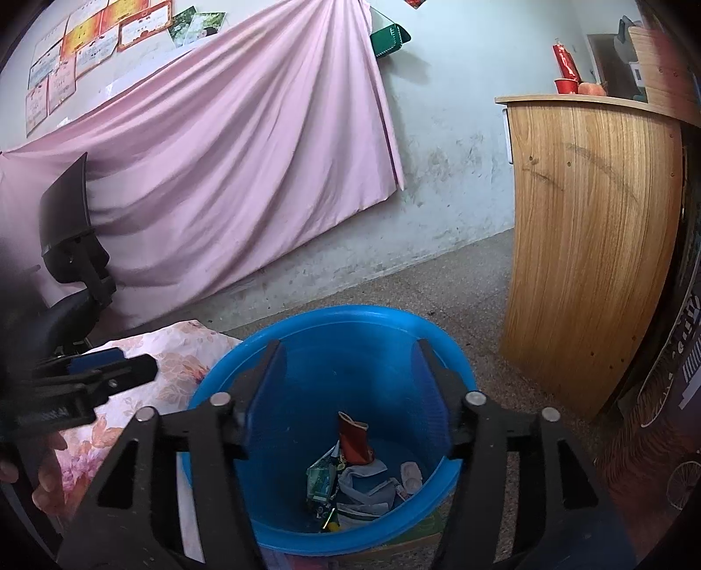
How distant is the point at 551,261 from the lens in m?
0.461

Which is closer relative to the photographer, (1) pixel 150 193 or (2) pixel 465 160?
(1) pixel 150 193

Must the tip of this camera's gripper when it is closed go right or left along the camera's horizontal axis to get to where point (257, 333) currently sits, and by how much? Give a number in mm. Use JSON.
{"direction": "left", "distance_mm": 110}

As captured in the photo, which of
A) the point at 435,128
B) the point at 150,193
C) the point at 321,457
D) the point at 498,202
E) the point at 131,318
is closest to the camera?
the point at 321,457

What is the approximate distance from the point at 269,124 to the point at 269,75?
0.685 feet

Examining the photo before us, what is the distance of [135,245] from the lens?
830mm

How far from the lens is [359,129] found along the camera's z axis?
0.948 meters

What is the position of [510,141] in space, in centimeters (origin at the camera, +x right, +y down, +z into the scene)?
(36.3, -30.4, 45.7)

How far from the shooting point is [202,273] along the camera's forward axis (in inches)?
38.01

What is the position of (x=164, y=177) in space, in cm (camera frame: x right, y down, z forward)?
(-67.3, -37.8, 78.3)

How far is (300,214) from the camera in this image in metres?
1.007

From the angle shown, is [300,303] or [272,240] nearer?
[272,240]

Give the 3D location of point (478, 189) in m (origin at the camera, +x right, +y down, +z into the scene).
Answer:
(0.737, -0.499, 1.314)

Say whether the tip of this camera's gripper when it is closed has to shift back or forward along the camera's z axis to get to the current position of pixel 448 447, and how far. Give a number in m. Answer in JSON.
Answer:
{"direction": "back", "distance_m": 0.066}

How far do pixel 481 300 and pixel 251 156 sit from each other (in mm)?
1065

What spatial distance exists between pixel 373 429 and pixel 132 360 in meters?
0.363

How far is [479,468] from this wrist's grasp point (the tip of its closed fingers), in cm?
8.8

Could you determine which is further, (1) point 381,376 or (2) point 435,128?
(2) point 435,128

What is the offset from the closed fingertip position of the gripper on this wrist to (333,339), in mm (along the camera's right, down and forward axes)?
(-17, 39, 201)

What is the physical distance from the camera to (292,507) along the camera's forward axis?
0.273 metres

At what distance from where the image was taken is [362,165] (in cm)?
100.9

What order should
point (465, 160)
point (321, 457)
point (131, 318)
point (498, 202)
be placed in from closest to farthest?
point (321, 457) → point (131, 318) → point (465, 160) → point (498, 202)

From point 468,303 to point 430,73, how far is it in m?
1.099

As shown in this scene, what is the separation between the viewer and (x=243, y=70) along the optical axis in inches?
29.19

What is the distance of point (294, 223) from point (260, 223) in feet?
0.442

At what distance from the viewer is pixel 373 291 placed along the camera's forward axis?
122.8cm

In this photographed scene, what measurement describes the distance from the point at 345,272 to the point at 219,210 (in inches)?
24.71
